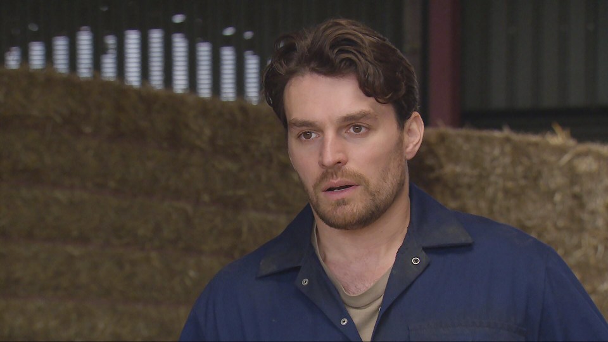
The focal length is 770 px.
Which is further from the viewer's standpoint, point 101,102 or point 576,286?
point 101,102

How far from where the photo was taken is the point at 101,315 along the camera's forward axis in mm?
3445

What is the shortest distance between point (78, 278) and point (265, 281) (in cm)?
149

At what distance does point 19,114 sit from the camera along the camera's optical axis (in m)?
3.30

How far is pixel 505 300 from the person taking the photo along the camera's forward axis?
1.98 metres

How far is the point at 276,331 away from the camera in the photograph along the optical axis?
83.0 inches

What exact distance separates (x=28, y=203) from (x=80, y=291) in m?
0.45

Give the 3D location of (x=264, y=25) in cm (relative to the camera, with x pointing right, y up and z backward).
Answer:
(-34, 125, -660)

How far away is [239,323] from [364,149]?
0.61 m

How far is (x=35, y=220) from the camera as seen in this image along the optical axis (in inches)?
133

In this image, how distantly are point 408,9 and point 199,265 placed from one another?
11.7ft

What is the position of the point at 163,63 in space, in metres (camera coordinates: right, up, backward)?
(-1.20, 0.91, -6.54)

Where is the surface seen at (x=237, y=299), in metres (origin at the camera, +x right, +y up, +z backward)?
(-0.19, -0.37, -2.22)

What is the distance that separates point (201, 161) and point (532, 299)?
203cm

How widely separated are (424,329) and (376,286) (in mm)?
195

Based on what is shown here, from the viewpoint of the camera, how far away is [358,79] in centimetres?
208

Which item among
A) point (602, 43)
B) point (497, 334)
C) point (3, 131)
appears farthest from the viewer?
point (602, 43)

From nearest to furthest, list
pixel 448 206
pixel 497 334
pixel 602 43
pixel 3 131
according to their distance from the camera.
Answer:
pixel 497 334
pixel 3 131
pixel 448 206
pixel 602 43

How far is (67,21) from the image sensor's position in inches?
264

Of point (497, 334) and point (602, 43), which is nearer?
point (497, 334)

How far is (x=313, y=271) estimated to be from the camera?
2.19 metres

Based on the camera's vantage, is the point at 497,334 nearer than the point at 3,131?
Yes

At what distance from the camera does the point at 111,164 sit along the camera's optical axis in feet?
11.5
